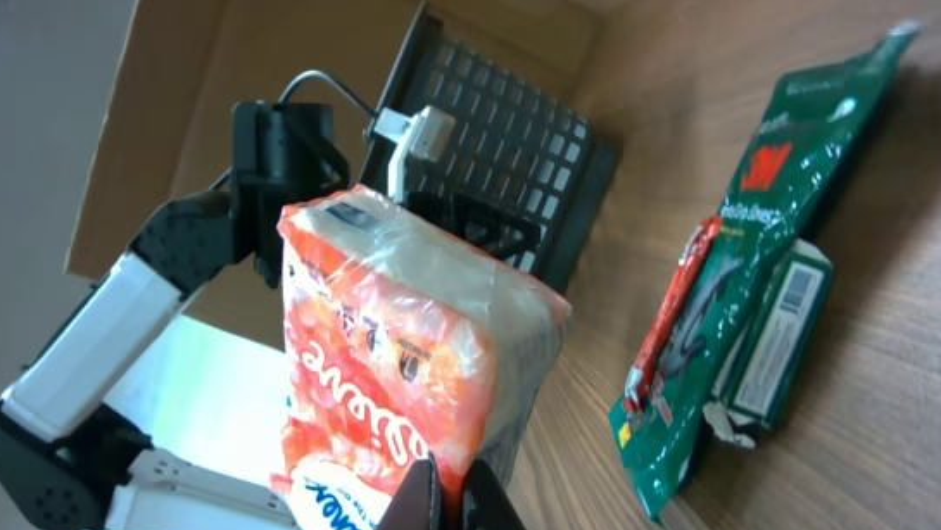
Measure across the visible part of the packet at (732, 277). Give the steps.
Physical size ≈ 27.9 cm
Endpoints: (630, 474), (846, 61)
Size in pixels = sqrt((846 - 630)^2 + (474 - 61)^2) = 466 px
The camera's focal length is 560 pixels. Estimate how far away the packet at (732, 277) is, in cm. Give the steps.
Depth = focal length * physical size / size in pixels = 560 * 27.9 / 466 = 33.5 cm
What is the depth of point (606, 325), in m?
0.53
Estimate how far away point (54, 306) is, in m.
2.56
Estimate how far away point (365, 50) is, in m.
0.98
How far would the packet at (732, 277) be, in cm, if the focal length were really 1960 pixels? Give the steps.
Depth = focal length * physical size / size in pixels = 1960 * 27.9 / 466 = 117.3 cm
